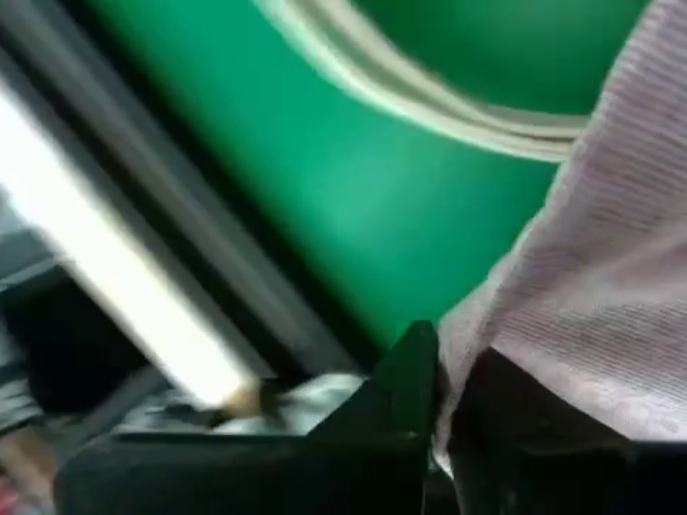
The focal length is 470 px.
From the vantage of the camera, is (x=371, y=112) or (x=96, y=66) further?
(x=96, y=66)

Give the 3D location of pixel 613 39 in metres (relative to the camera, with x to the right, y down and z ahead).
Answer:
(0.057, -0.046, 0.094)

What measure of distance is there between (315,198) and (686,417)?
0.13 m

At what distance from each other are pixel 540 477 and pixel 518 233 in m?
0.09

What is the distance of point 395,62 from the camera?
0.373 ft

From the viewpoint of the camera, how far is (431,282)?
154 mm

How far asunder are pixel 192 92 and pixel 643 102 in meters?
0.15

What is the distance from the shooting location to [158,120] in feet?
0.60

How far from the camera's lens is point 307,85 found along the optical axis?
0.14m

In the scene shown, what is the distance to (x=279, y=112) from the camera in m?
0.15

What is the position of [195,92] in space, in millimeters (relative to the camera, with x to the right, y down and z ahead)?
(-53, -60, 173)

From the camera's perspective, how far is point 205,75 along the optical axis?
0.544 ft

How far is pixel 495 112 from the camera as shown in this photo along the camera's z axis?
10.8cm

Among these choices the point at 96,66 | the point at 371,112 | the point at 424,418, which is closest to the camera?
the point at 424,418

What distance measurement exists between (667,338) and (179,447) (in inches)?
4.79

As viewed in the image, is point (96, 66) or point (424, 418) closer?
point (424, 418)

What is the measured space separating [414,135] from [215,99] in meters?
0.08

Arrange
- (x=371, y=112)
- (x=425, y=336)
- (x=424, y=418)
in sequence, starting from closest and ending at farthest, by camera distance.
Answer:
1. (x=424, y=418)
2. (x=425, y=336)
3. (x=371, y=112)

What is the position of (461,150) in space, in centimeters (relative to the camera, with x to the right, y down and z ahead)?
(3.3, -2.9, 12.6)

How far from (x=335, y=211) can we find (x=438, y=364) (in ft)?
0.29

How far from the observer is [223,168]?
18.3 centimetres

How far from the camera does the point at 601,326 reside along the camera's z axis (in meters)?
0.12
